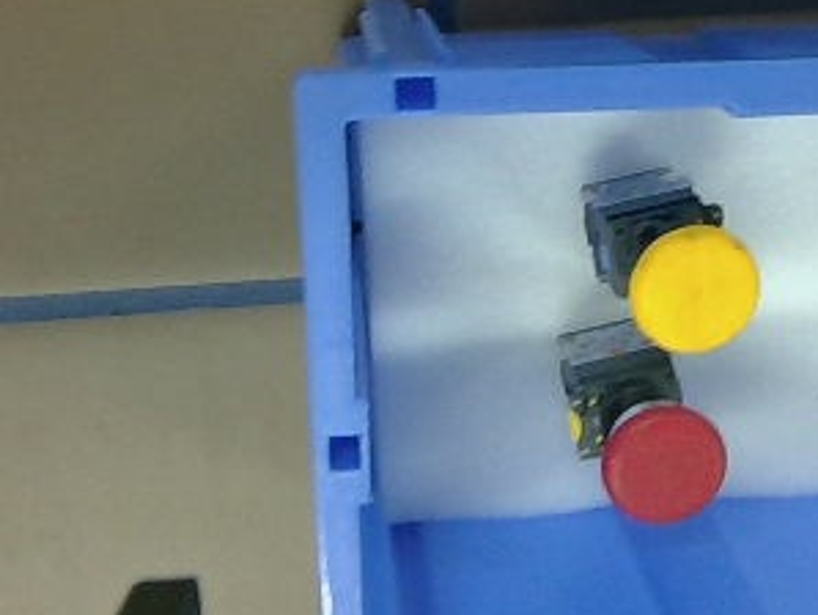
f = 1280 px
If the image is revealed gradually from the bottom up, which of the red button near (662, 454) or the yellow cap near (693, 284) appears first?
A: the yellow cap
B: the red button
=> B
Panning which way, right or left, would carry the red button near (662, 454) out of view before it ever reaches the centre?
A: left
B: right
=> A
